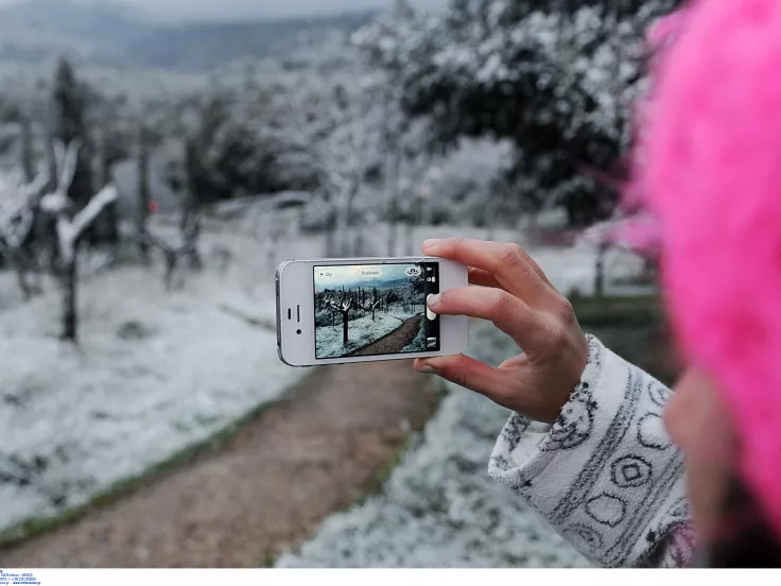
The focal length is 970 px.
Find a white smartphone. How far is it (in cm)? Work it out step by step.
Location: (365, 310)
Opposite edges: (278, 314), (467, 319)
Size in pixels = sqrt((467 - 278)**2 + (319 - 314)**2) = 189 px
Real size ~ 11.2 cm
Distance from the camera = focal length * real size / size in pixels = 970 * 11.2 / 189 = 57.5 cm
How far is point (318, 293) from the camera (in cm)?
58.3
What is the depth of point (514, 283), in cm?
47.8
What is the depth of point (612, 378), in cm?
48.0
